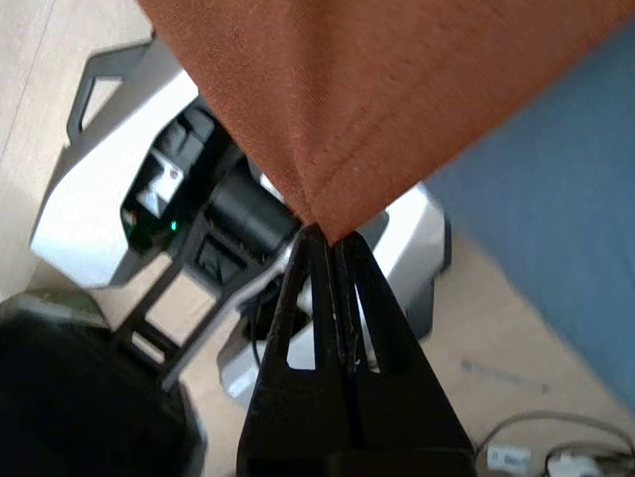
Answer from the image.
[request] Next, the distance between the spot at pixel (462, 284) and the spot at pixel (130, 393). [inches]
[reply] It's about 24.0 inches.
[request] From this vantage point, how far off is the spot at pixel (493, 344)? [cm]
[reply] Depth: 80.1 centimetres.
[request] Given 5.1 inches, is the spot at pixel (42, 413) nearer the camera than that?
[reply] no
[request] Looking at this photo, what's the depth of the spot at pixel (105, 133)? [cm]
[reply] The depth is 57.5 centimetres.
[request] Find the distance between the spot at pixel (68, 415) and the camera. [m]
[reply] Roughly 0.241 metres from the viewpoint.
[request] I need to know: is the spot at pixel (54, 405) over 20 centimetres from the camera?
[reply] yes
